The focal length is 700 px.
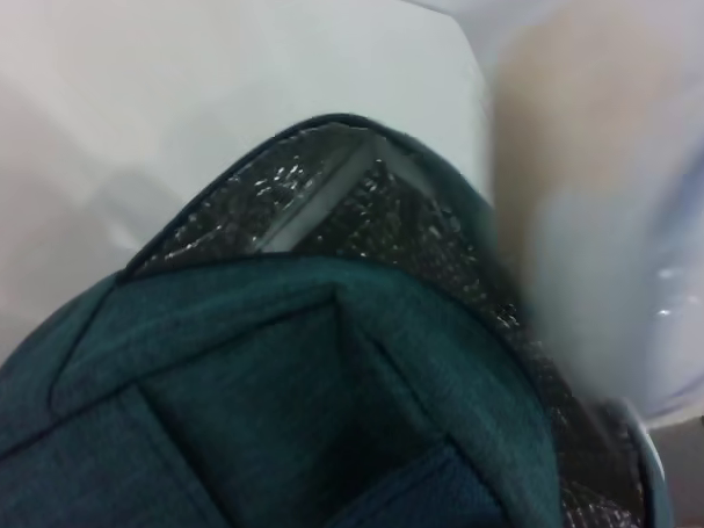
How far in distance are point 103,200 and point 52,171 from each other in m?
0.03

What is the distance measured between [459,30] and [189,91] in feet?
1.60

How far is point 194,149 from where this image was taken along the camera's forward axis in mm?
403

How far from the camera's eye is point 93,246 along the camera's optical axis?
32.4 cm

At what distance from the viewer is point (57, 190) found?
1.048ft

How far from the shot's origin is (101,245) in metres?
0.33

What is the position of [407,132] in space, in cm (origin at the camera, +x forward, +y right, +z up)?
(62.6, 4.9, 11.6)

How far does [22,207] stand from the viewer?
302 mm

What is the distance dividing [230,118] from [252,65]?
0.06 meters

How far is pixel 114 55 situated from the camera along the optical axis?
0.38 metres

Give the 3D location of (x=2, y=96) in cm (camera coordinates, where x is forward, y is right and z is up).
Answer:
(31.4, -15.4, 7.4)

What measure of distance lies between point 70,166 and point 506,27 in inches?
26.49

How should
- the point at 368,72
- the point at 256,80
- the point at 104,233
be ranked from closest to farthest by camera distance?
the point at 104,233 < the point at 256,80 < the point at 368,72

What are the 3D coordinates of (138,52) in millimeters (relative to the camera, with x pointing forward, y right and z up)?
(392, -118, 117)

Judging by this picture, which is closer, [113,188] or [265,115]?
[113,188]

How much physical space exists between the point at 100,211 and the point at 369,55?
0.35 m

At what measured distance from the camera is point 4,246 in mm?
289

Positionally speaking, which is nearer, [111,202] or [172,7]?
[111,202]

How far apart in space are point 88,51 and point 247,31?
14.4cm

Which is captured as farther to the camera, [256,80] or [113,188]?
[256,80]

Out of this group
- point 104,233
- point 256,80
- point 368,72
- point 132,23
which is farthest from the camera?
point 368,72

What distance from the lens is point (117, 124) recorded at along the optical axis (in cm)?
36.2

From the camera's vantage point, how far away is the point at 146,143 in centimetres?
37.3
